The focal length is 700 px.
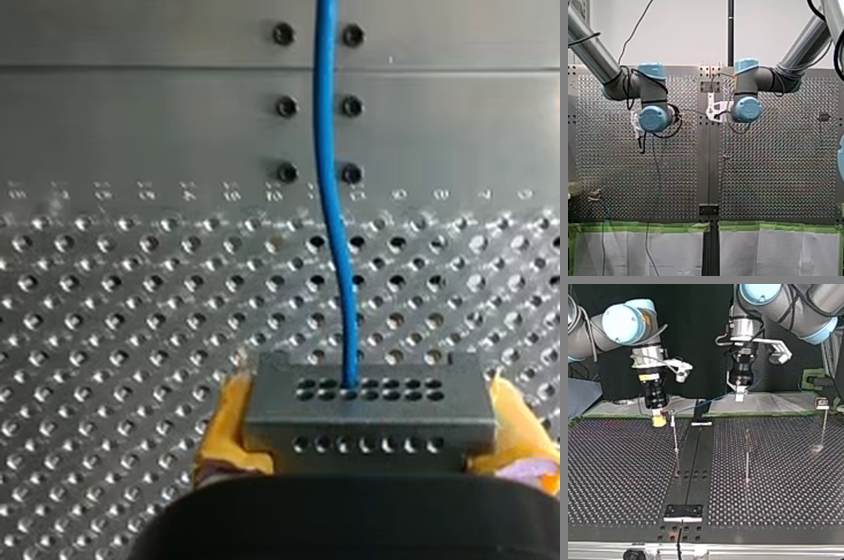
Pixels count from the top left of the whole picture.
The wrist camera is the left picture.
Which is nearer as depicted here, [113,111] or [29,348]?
[113,111]

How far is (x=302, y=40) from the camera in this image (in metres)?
0.316

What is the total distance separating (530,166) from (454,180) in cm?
3.7

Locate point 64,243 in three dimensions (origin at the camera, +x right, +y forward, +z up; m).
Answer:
(-0.104, 0.357, 0.017)

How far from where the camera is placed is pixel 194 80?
326 millimetres

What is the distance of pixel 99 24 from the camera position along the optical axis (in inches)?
12.70

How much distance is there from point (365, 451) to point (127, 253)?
10.18 inches

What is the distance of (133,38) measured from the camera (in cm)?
32.3

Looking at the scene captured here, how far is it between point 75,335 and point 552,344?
24.1 centimetres

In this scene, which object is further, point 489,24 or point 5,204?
point 5,204

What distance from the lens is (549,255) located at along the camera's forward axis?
33.4cm

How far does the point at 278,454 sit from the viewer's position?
11.4 cm

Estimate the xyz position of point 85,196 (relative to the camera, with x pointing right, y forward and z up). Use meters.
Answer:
(-0.091, 0.346, 0.039)

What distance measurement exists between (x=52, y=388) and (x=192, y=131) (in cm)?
15.2

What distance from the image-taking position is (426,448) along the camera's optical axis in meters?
0.111

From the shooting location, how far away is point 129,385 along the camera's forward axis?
1.223ft

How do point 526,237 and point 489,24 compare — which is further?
point 526,237
